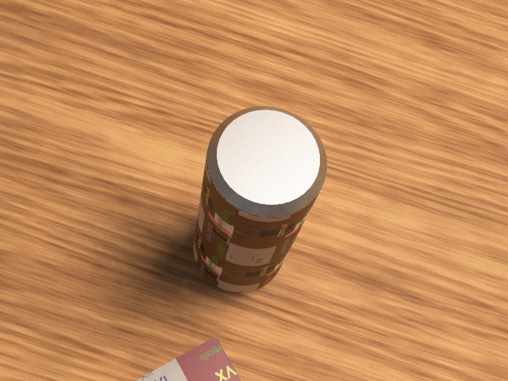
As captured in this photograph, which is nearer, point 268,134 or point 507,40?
point 268,134

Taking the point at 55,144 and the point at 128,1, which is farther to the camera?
the point at 128,1

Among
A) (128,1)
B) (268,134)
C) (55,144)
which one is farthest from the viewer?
(128,1)

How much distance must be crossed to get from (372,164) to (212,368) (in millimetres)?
162

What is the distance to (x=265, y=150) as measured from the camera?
0.34 meters

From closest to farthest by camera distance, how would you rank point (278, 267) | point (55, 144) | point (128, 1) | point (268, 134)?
point (268, 134)
point (278, 267)
point (55, 144)
point (128, 1)

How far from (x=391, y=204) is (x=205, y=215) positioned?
0.15 meters

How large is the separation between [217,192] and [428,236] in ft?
0.62

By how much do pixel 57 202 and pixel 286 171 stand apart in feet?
0.59

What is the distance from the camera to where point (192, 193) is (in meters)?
0.47

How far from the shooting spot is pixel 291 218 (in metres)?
0.34

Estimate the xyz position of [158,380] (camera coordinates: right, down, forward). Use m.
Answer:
(-0.052, 0.104, 0.430)

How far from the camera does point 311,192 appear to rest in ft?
1.11

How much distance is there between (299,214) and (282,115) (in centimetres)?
4.5

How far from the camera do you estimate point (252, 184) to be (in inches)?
13.17

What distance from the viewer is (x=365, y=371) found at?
0.45 metres

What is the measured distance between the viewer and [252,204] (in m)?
0.33

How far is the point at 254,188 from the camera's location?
334mm

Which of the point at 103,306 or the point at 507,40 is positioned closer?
the point at 103,306

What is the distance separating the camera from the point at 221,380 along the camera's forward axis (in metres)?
0.43

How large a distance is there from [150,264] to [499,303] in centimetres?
20.8

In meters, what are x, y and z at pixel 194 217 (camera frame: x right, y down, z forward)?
(-0.035, 0.016, 0.468)

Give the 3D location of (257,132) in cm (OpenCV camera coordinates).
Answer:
(0.2, -2.5, 34.4)
